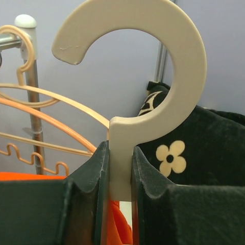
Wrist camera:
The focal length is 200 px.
Using depth, how far is point (174, 114) from point (102, 126)?
[1] 1382mm
[2] 659mm
[2] 659mm
checking depth order, point (102, 126) or point (174, 114) nearer the camera?
[1] point (102, 126)
[2] point (174, 114)
[2] point (174, 114)
For this image, is the camera closer to point (160, 91) or not, when compared with point (240, 9)?
[1] No
[2] Yes
[1] No
Which sits further from the lens, point (45, 135) or point (113, 91)?
[1] point (45, 135)
[2] point (113, 91)
[2] point (113, 91)
Guess how far point (223, 80) is from the lens.
[1] 677mm
[2] 1390mm
[3] 5850mm
[4] 2851mm
[1] 677mm
Point (240, 9) from point (45, 135), distance?
[1] 317mm
[2] 693mm
[2] 693mm
